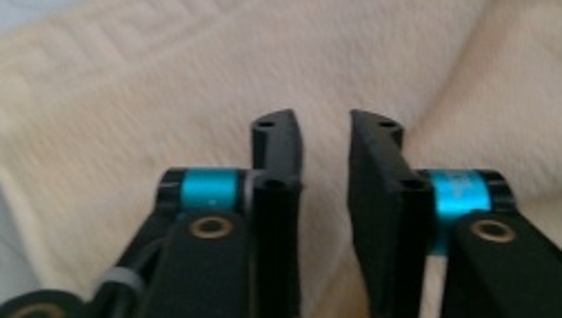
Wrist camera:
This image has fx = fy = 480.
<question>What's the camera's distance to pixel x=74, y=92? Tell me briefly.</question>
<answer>Roughly 175 millimetres.</answer>
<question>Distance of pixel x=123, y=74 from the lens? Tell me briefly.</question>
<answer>It's about 182 millimetres away.</answer>
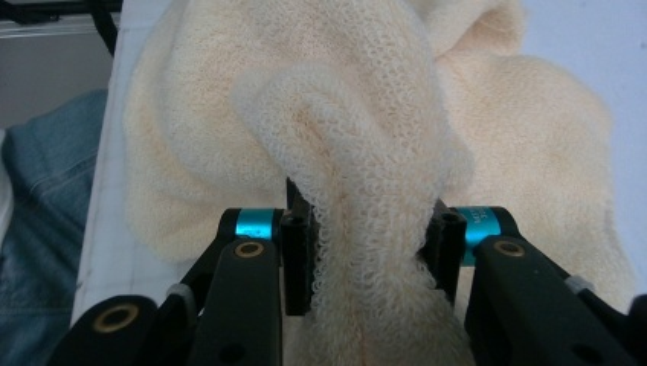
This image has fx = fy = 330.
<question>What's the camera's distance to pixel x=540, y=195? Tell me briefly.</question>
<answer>Roughly 184 millimetres.</answer>
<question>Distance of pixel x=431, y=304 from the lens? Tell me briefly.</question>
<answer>It's about 79 millimetres away.</answer>
